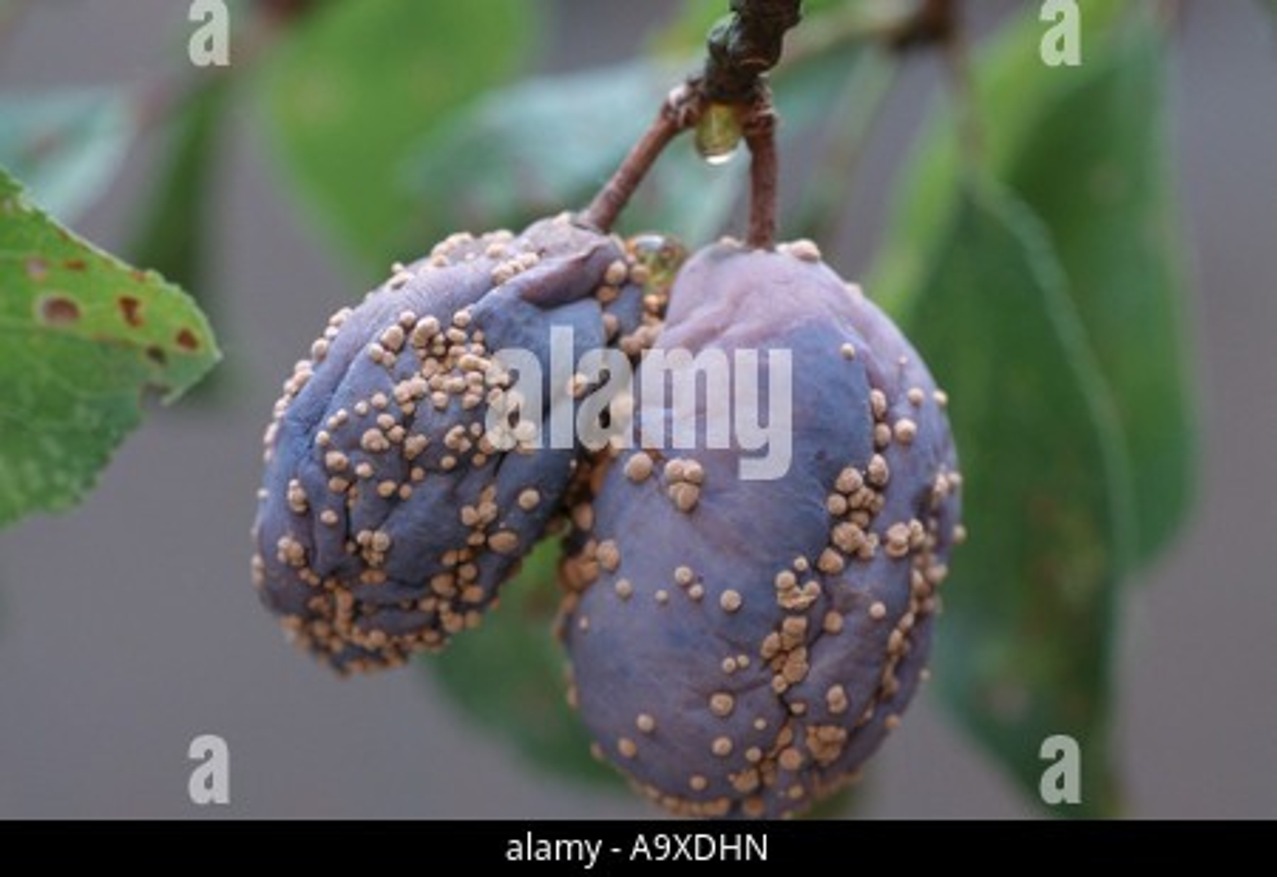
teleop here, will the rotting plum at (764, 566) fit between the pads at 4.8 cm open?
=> Yes
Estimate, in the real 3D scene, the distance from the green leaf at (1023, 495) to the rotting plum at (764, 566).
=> Somewhere around 4.9 cm.
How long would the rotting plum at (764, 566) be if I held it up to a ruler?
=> Roughly 4.0 cm at its longest.
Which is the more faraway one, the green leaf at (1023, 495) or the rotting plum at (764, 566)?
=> The green leaf is more distant.
